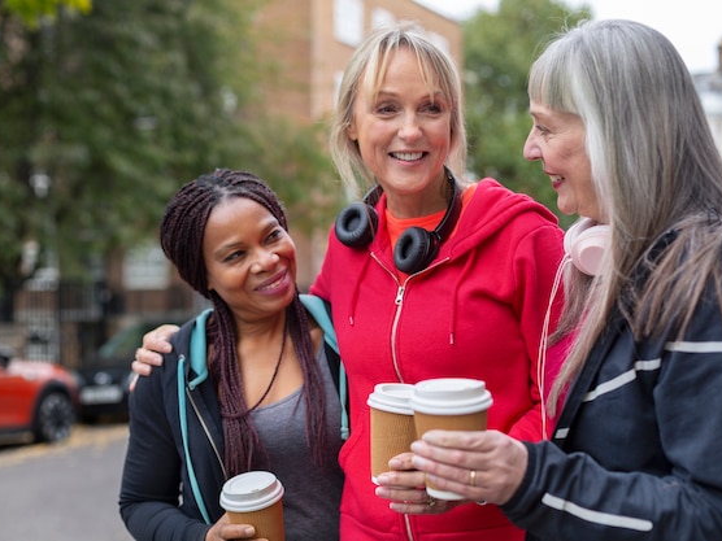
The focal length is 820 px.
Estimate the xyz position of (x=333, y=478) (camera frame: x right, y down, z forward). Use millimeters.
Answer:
(-86, 639, 2515)

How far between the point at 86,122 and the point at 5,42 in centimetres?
226

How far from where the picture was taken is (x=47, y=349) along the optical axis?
15989mm

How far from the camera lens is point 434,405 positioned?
1563 millimetres

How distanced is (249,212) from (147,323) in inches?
472

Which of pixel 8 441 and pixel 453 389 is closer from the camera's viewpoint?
pixel 453 389

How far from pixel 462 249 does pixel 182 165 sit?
1545cm

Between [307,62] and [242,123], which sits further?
[307,62]

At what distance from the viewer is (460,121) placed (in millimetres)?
2413

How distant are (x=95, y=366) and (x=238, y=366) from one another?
1081 centimetres

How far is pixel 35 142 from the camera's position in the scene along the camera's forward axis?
15068mm

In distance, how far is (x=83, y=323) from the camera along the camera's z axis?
55.7 ft

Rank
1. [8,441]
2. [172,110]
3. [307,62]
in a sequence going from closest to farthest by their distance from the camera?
1. [8,441]
2. [172,110]
3. [307,62]

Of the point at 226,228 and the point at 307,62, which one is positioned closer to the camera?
the point at 226,228

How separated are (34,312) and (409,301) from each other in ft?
52.2

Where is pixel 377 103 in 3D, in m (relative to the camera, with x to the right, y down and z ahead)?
(0.05, -0.47, 2.30)

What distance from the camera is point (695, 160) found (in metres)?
1.63

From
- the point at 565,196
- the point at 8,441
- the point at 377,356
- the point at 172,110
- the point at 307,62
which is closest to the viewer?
the point at 565,196

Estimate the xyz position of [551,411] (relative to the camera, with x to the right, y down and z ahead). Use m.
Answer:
(0.42, 0.31, 1.80)

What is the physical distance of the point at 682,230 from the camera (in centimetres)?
159

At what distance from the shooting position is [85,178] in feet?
51.5

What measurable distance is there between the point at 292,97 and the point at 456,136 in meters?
23.7

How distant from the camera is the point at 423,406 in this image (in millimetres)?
1579
